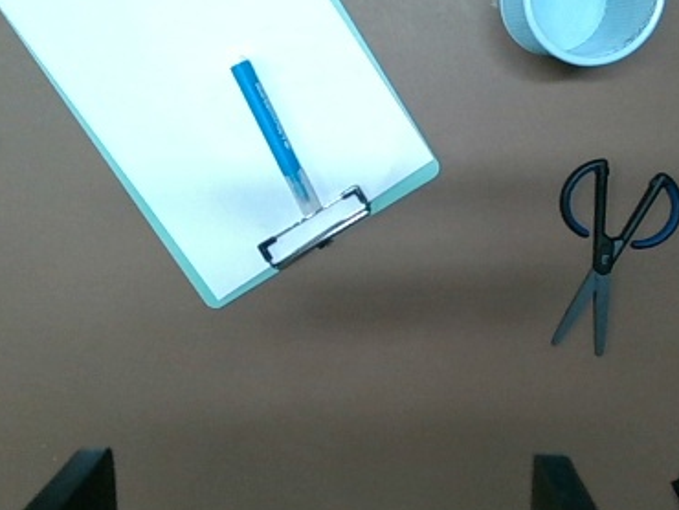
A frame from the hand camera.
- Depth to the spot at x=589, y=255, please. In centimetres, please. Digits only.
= 56.9
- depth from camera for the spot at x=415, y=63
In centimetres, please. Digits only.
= 53.7
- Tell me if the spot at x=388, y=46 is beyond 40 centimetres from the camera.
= Yes
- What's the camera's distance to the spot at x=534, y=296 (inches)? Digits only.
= 22.9
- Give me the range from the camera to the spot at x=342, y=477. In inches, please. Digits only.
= 25.0
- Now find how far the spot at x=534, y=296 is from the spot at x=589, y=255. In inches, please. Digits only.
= 2.2
